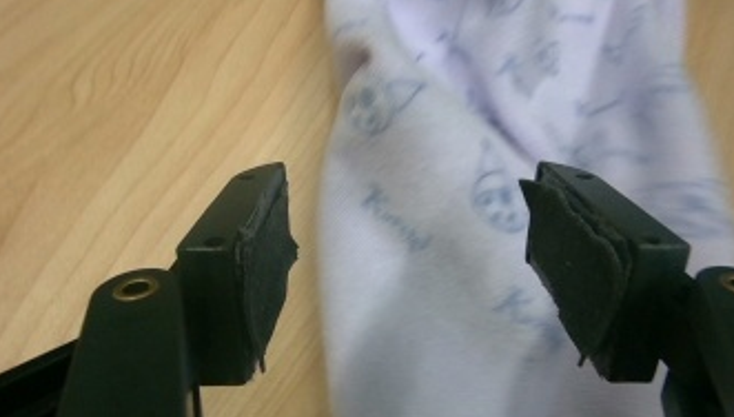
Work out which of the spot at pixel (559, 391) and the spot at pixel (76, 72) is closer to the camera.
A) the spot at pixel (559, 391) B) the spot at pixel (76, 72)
A
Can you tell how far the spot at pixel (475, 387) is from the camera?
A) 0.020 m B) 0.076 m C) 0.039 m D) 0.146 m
D
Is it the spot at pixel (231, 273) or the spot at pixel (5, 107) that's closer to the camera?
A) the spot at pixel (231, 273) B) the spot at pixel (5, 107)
A
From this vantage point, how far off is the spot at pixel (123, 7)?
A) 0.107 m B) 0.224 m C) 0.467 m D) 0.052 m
B
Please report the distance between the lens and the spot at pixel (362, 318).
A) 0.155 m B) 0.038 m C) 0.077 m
A
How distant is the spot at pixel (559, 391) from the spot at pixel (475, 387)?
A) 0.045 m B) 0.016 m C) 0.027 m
C
